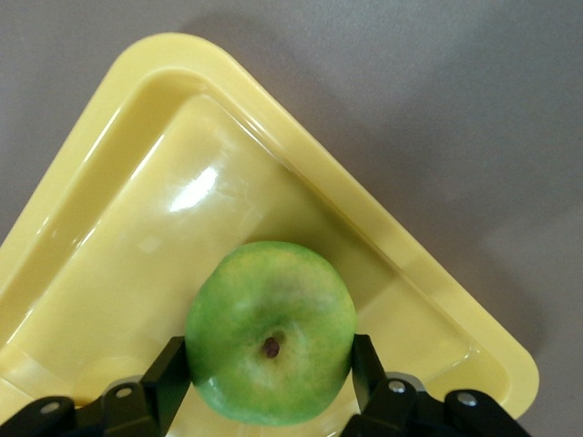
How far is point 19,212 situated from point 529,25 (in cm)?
28.0

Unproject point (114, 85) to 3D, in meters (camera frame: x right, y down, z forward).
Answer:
(-0.072, -0.054, 0.140)

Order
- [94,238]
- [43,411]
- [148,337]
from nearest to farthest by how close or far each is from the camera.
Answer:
[43,411], [94,238], [148,337]

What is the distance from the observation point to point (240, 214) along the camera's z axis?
0.187m

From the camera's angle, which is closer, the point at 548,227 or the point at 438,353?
the point at 548,227

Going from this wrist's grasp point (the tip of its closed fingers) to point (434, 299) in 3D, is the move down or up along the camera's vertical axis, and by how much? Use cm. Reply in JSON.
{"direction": "up", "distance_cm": 2.4}

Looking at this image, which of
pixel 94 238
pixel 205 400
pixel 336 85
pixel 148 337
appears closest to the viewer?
pixel 205 400

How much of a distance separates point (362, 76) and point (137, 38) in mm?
106

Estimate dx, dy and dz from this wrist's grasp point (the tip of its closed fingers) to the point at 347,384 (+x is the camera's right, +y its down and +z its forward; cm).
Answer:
(4.5, 4.5, 5.9)

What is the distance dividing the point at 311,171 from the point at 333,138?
0.112 feet

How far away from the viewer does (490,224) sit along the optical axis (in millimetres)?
177

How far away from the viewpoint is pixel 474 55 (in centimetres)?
14.9

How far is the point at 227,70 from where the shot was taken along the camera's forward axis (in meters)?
0.133

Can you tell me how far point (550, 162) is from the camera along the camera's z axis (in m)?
0.162

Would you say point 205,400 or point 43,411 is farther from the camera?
point 205,400

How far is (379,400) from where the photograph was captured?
103mm

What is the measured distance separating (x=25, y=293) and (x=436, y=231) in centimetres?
24.2

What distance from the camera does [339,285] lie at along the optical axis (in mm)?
143

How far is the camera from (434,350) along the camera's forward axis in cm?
20.7

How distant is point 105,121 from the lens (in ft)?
0.485

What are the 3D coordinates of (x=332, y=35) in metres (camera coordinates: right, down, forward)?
(0.017, -0.080, 0.153)

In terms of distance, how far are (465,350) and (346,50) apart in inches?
6.96

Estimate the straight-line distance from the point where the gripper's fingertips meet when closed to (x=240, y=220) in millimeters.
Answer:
67

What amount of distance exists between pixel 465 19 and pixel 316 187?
9.3cm

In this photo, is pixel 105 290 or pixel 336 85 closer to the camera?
pixel 336 85

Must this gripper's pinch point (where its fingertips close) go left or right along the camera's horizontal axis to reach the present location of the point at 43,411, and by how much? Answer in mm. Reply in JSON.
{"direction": "left", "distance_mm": 60}

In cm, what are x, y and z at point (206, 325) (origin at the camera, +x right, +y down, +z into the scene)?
(-3.3, 4.0, 13.5)
